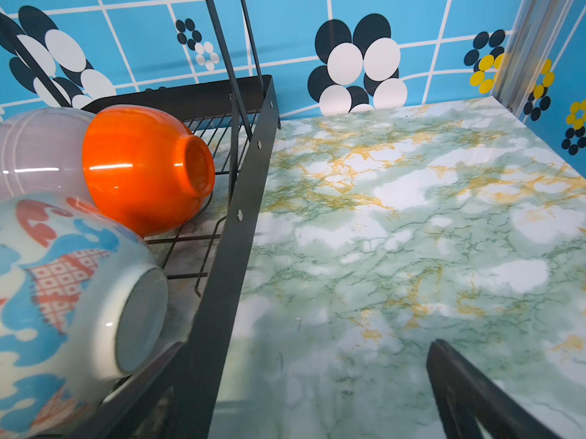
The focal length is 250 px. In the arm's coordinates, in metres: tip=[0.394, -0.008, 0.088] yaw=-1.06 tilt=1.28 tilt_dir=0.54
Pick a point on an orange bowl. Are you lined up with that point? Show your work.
Orange bowl: pixel (147, 163)
Where the gripper would land if it went straight down: (315, 403)
Offset right in the picture ≈ -0.113 m
Offset up in the picture ≈ 0.121 m
Picture right, in the arm's axes = (cos(yaw), sin(yaw)) = (cos(-1.06), sin(-1.06)) = (0.489, -0.872)
Picture up, in the arm's axes = (-sin(yaw), cos(yaw)) = (0.872, 0.489)
Move = offset right × picture right + offset up × picture up = -0.113 × (0.489, -0.872) + 0.121 × (0.872, 0.489) = (0.050, 0.158) m
New position = tip + move = (0.394, -0.008) + (0.050, 0.158) = (0.444, 0.150) m
Length of the move = √(0.050² + 0.158²) = 0.166 m
Lined up (within 0.02 m)? 0.166 ≥ 0.02, so no
